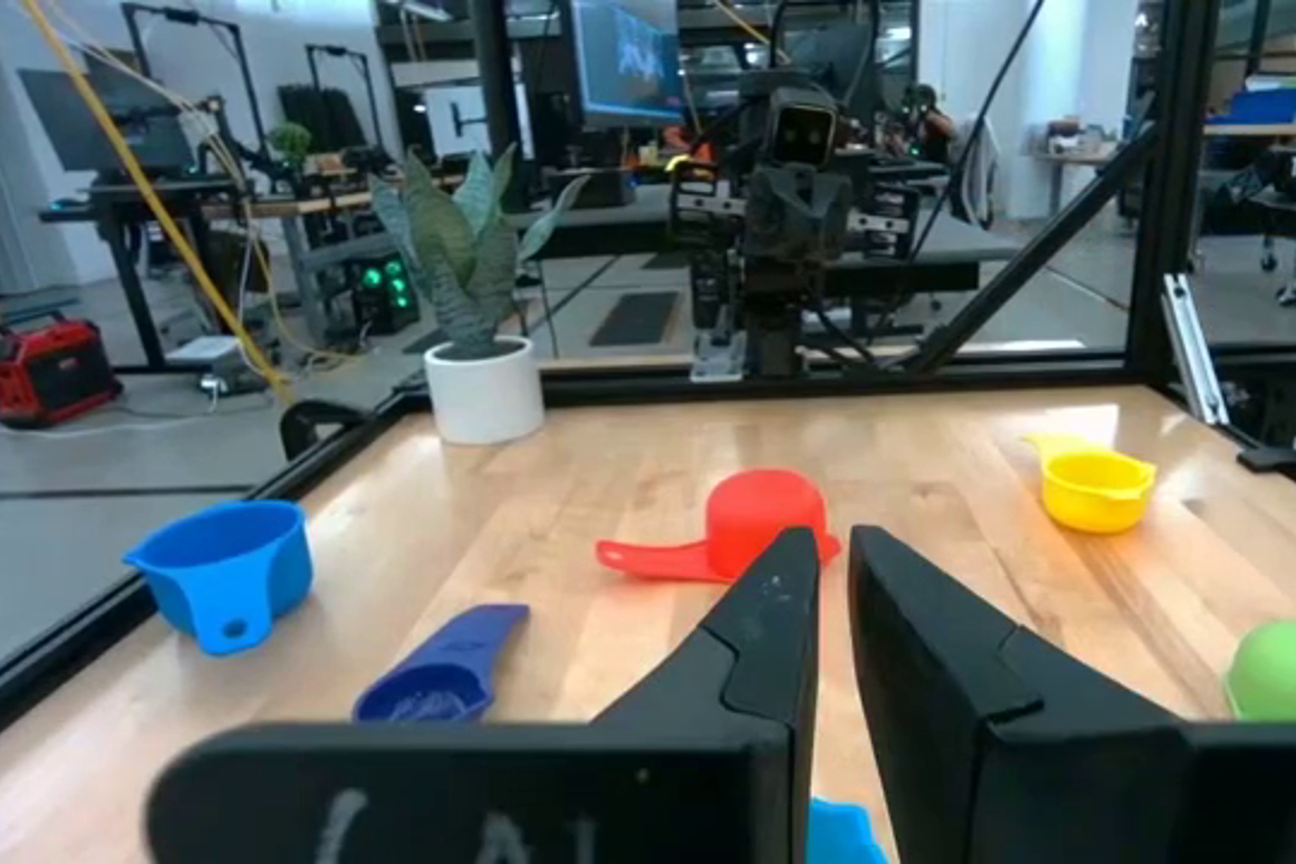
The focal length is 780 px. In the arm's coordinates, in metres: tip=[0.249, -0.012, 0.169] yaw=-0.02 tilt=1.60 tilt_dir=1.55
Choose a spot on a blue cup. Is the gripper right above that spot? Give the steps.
Blue cup: pixel (224, 565)
Spot straight below the gripper: below the picture
Error right in the picture ≈ -0.290 m
Error up in the picture ≈ 0.250 m
Picture right, in the arm's axes = (cos(yaw), sin(yaw)) = (cos(-0.02), sin(-0.02)) = (1.000, -0.020)
Picture up, in the arm's axes = (-sin(yaw), cos(yaw)) = (0.020, 1.000)
Move = error right × picture right + error up × picture up = -0.290 × (1.000, -0.020) + 0.250 × (0.020, 1.000) = (-0.285, 0.256) m
New position = tip + move = (0.249, -0.012) + (-0.285, 0.256) = (-0.036, 0.244) m
Length of the move = √((-0.285)² + 0.256²) = 0.383 m
Lined up (within 0.02 m)? 0.383 ≥ 0.02, so no
